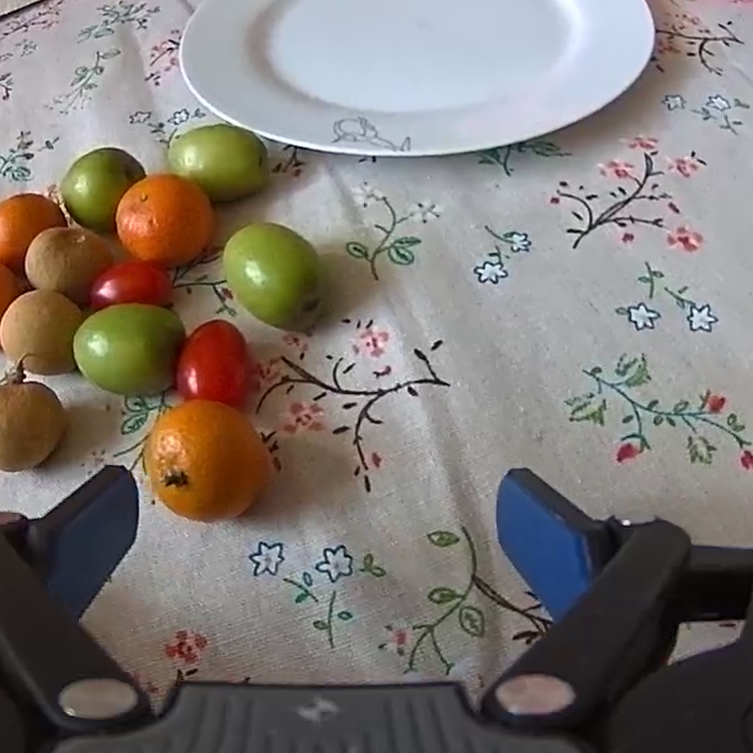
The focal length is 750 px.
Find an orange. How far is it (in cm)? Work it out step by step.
Location: (162, 217)
Opposite edges: (151, 262), (180, 177)
Size in pixels = √((180 − 151)² + (262 − 177)²) = 90 px
Actual size ≈ 3.0 cm
Depth = focal length × actual size ÷ size in pixels = 750 × 3.0 ÷ 90 = 25.0 cm
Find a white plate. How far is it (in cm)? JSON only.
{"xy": [411, 37], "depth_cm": 30.6}
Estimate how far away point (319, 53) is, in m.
0.308
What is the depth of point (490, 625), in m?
0.161
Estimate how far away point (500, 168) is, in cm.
25.1
